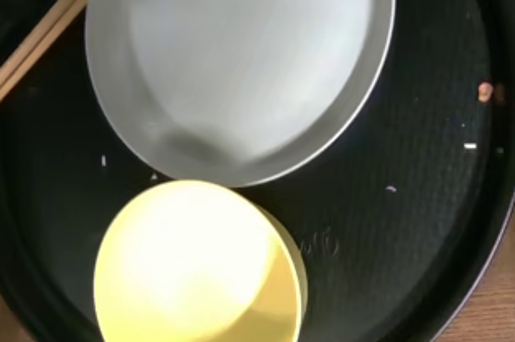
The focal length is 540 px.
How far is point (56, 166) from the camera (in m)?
0.36
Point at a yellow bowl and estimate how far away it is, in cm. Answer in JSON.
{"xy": [198, 300], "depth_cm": 31.2}
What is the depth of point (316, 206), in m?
0.29
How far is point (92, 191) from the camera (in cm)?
35.2
